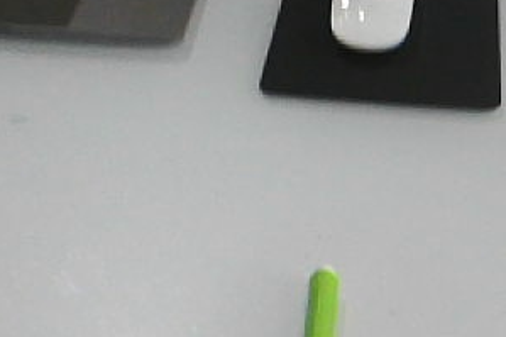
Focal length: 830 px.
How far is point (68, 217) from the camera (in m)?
0.498
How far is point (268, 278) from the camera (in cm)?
46.9
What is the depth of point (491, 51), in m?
0.594
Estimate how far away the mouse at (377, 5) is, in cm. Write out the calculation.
Physical size ≈ 5.8 cm
Edge pixels: (331, 2), (412, 9)
Size in the image = √((412 − 331)² + (9 − 2)²) = 81 px
Distance from the camera = focal length × physical size ÷ size in the image = 830 × 5.8 ÷ 81 = 59.4 cm
